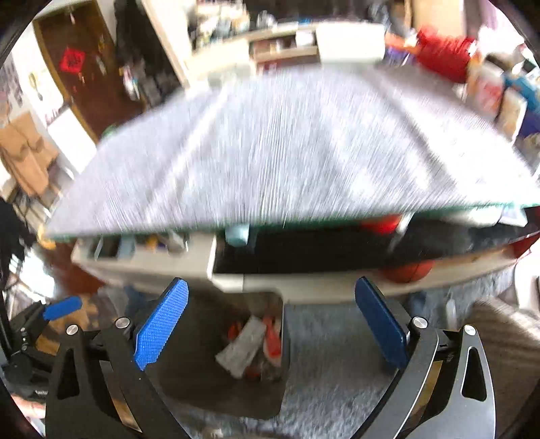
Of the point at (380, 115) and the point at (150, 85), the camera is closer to the point at (380, 115).
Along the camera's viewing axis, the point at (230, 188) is 18.5 cm out.
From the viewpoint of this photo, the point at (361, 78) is 28.6 cm away.
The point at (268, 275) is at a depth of 31.7 cm.
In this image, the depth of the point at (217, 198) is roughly 18.1 cm.
